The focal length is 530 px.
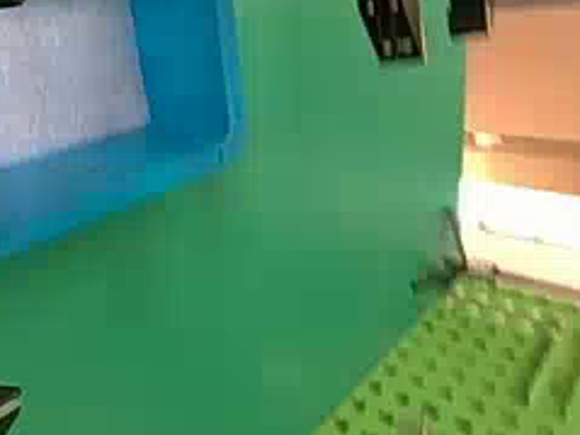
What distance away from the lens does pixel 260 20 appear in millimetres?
546

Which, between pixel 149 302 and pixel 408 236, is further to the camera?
pixel 408 236

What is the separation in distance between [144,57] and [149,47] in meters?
0.01

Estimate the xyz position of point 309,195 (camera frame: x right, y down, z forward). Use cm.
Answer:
(2.4, -2.9, 67.4)

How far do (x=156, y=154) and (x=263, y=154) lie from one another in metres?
0.22

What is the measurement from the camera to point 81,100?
39.7cm

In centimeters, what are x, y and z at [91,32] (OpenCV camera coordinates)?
(-15.3, -14.2, 39.2)

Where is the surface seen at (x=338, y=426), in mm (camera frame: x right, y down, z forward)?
(73, 316, 809)

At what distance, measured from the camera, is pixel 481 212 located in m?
2.24

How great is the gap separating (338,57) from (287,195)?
19.3 centimetres

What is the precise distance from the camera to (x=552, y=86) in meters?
2.29

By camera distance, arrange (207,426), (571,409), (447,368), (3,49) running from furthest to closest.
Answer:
(447,368) > (571,409) > (207,426) > (3,49)

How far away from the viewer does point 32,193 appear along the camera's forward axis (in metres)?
0.32

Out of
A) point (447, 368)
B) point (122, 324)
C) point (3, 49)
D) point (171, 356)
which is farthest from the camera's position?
point (447, 368)

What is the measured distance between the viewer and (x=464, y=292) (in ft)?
3.65

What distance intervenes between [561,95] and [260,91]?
2.13 m

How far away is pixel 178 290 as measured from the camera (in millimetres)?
529

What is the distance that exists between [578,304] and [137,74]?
95.4cm

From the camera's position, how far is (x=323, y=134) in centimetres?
67.5

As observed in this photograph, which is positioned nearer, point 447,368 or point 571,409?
point 571,409

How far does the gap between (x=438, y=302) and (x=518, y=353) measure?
0.20 m

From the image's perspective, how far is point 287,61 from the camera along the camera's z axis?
0.59m

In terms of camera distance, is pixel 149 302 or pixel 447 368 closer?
pixel 149 302
